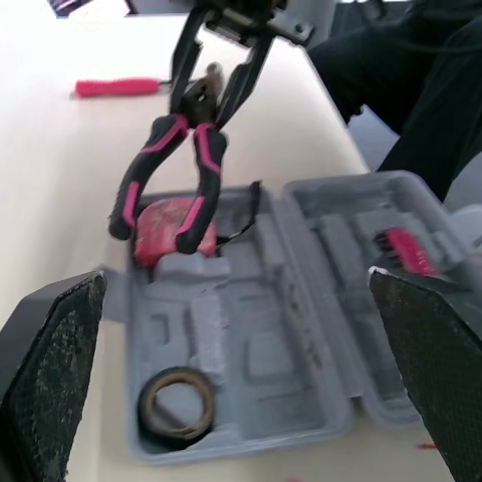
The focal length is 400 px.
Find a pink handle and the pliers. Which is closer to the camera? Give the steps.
Pink handle: at (124, 85), depth ≈ 46.8 cm
Pliers: at (197, 109), depth ≈ 25.5 cm
Depths: 25.5 < 46.8
Closer: pliers
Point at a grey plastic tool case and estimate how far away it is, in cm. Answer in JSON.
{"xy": [275, 316], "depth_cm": 26.0}
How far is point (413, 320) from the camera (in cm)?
8.2
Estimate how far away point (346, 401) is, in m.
0.21
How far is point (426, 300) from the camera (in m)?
0.08
